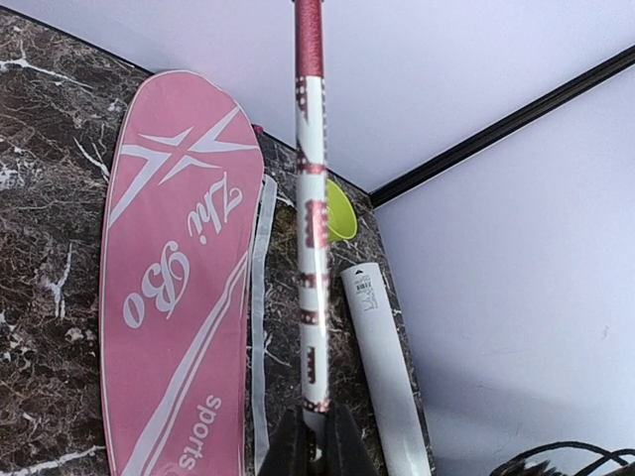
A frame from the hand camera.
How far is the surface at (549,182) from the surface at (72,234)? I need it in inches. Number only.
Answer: 32.4
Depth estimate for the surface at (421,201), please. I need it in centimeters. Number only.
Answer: 81.8
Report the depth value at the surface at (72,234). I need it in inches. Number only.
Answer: 10.4
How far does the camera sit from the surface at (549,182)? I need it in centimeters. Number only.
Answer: 60.5
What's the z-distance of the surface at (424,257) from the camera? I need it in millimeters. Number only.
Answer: 779
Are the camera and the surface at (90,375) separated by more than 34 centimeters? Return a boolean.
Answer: false
